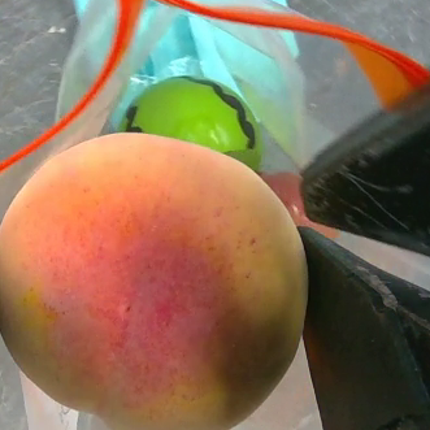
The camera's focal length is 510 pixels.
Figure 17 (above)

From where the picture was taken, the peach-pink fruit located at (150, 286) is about 4.0 in away.
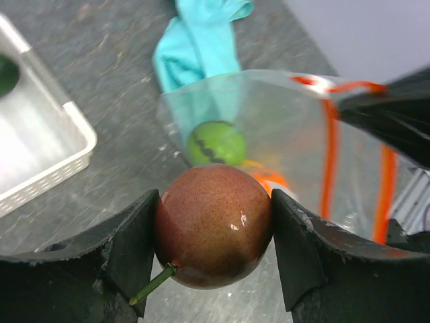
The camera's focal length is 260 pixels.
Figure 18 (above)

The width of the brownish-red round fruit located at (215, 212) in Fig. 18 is 2.2 in.
